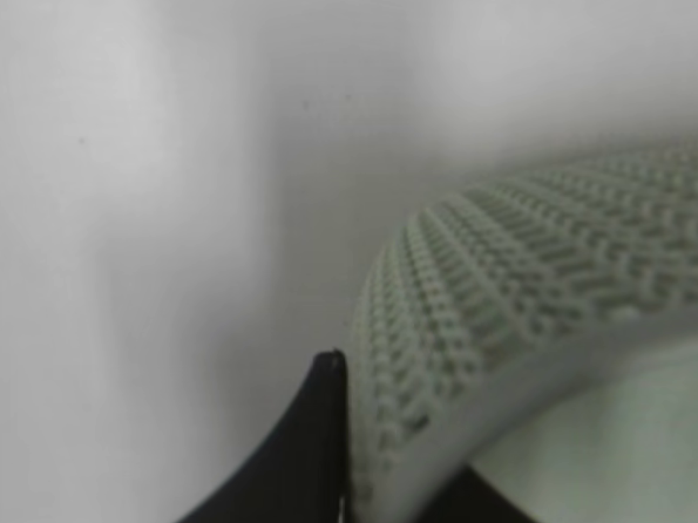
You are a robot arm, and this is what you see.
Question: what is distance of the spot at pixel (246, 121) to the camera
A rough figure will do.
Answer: ~168 millimeters

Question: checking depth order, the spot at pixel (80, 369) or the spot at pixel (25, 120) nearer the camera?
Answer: the spot at pixel (25, 120)

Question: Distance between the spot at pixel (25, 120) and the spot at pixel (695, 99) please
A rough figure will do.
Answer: ~202 millimeters

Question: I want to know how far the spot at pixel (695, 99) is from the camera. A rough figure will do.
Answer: ~187 millimeters

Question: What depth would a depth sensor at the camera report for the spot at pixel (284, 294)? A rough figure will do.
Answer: ~191 millimeters

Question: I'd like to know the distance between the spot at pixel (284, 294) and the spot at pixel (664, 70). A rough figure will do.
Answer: ~140 millimeters

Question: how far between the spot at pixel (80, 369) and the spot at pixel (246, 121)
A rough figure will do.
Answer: ~98 millimeters

